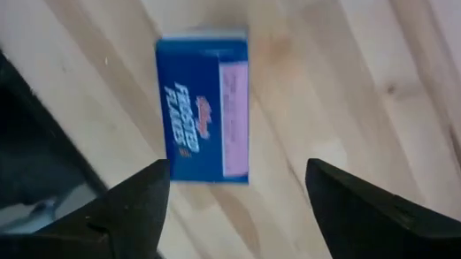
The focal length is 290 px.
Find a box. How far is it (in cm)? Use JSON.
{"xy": [203, 56], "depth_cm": 12.1}
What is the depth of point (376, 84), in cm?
23.4
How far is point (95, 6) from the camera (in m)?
0.24
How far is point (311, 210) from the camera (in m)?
0.29
